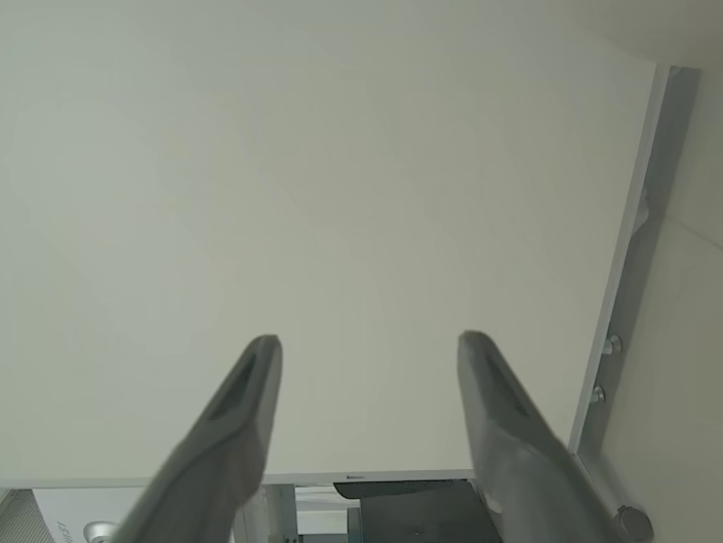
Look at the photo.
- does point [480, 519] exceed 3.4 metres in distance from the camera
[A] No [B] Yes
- A
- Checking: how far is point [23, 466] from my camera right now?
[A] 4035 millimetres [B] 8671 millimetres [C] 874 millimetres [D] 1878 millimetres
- C
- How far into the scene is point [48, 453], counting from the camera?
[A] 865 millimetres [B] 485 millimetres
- A
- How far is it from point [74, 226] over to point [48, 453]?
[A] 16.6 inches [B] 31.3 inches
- A
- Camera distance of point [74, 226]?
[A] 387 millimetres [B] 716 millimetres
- B
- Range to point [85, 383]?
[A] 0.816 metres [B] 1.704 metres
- A
